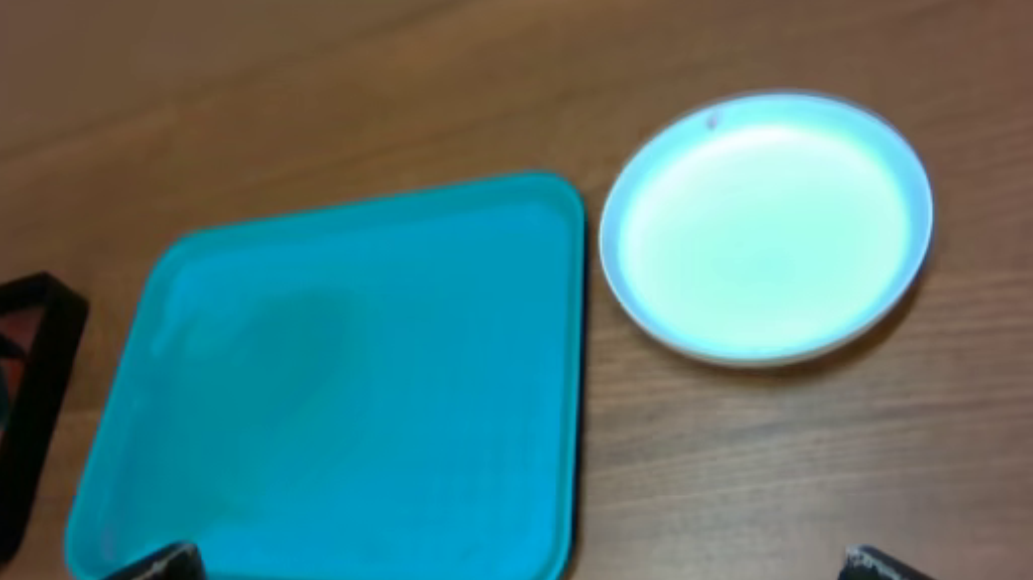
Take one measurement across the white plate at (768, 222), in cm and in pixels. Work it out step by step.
True size ≈ 18.3 cm
Edge pixels: (601, 229), (931, 229)
Size in pixels = 931 - 601 = 330 px
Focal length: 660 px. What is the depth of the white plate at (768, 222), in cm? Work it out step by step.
Distance = focal length * true size / size in pixels = 660 * 18.3 / 330 = 36.6 cm
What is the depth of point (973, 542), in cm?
30.4
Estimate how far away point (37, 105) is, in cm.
74.8
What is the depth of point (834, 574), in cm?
31.9
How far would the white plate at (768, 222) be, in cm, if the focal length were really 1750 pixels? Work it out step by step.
Distance = focal length * true size / size in pixels = 1750 * 18.3 / 330 = 97.0 cm
